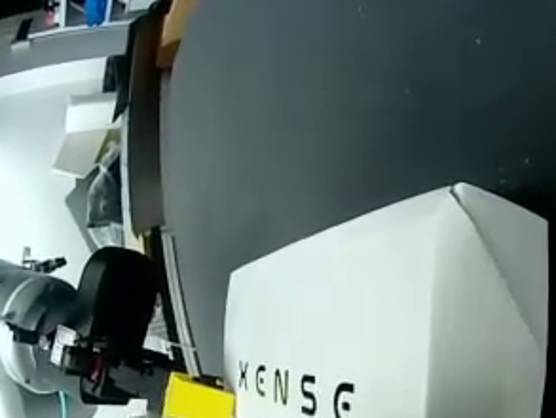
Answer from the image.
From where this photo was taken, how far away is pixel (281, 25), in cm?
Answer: It's roughly 31cm from the lens.
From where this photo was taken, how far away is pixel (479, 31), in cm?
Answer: It's roughly 14cm from the lens.
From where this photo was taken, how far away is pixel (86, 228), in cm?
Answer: It's roughly 284cm from the lens.
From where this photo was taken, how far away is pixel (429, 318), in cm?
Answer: It's roughly 9cm from the lens.
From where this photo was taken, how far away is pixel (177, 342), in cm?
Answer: It's roughly 133cm from the lens.
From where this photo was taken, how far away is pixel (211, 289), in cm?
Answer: It's roughly 54cm from the lens.
